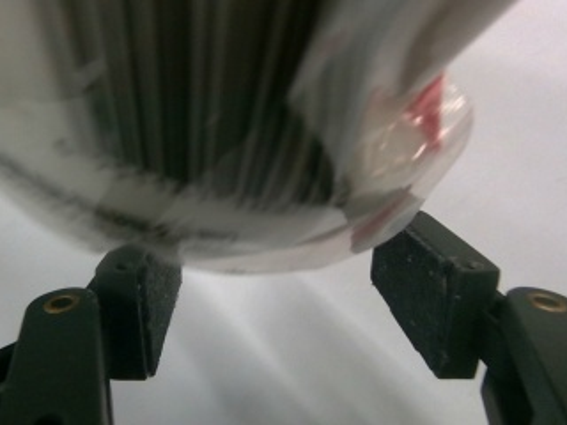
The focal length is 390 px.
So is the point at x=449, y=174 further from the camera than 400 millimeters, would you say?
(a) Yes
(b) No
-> (b)
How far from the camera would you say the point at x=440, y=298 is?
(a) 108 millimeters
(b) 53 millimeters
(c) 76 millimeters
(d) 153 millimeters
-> (c)
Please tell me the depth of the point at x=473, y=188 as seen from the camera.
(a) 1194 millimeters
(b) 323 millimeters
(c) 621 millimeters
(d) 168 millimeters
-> (d)
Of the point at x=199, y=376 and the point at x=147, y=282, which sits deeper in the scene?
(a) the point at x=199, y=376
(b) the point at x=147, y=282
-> (a)
